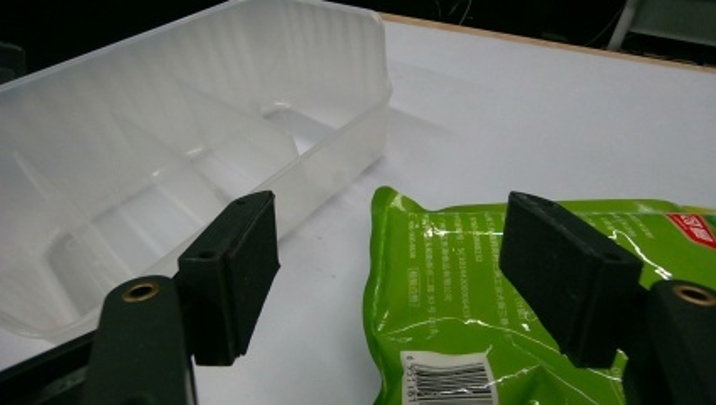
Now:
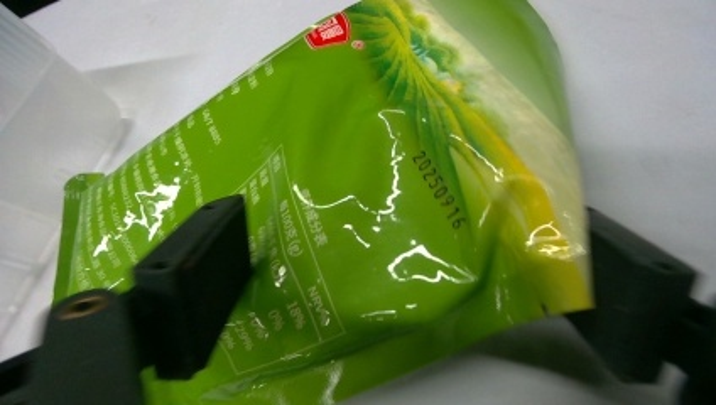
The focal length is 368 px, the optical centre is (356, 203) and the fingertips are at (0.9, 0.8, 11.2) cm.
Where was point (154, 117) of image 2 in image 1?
[408, 164]
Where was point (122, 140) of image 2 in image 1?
[371, 167]
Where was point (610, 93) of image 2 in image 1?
out of view
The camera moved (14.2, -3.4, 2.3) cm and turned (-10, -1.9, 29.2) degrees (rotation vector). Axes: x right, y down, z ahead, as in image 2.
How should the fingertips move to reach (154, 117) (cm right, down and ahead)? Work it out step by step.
In image 1: (408, 164)
Lens distortion: small
Without the rotation = (408, 164) rotated by (10, 1.9, -29.2) degrees = (379, 75)
Disparity in x = 379 - 154 = 225 px
Pixels from centre = 379 - 356 = 23 px
Depth = (focal length · move right - pixels from centre · move ahead) / disparity = (368 · 14.2 - 23 · 2.3) / 225 = (5225.6 - 52.9) / 225 = 5172.7 / 225 = 23.0 cm
Right of the camera = (x - centre x) · depth / focal length = (154 - 356) · 23.0 / 368 = -12.6 cm
Down from the camera = (y - centre y) · depth / focal length = (117 - 203) · 23.0 / 368 = -5.4 cm
Offset = (right, down, depth) - fingertips = (-12.6, -5.4, 23.0) - (0.9, 0.8, 11.2) = (-13.5, -6.2, 11.8) cm
Between the fingers? no
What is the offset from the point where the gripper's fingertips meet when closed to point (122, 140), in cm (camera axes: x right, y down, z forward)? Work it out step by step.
In image 1: (371, 167)
Lens distortion: small
Without the rotation = (371, 167) rotated by (10, 1.9, -29.2) degrees = (347, 97)
Disparity in x = 347 - 122 = 225 px
Pixels from centre = 347 - 356 = -9 px
Depth = (focal length · move right - pixels from centre · move ahead) / disparity = (368 · 14.2 - (-9) · 2.3) / 225 = (5225.6 - (-20.7)) / 225 = 5246.3 / 225 = 23.3 cm
Right of the camera ≈ -15.0 cm
Down from the camera ≈ -4.0 cm
Offset = (right, down, depth) - fingertips = (-15.0, -4.0, 23.3) - (0.9, 0.8, 11.2) = (-15.9, -4.8, 12.1) cm
Between the fingers? no
